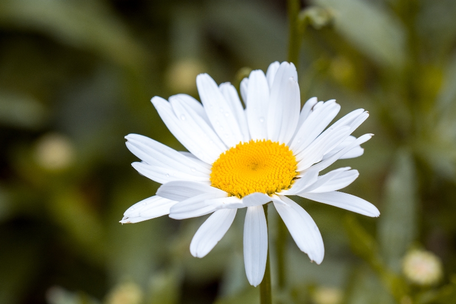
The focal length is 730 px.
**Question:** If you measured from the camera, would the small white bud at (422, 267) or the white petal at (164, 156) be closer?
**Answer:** the white petal

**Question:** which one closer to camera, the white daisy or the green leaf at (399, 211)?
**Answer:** the white daisy

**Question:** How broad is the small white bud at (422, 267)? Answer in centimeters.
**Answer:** around 1.1 centimetres

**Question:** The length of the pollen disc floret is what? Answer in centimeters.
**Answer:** around 2.2 centimetres

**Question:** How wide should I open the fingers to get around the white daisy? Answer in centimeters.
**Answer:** around 5.6 centimetres

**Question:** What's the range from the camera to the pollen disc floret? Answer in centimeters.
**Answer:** around 18.4 centimetres

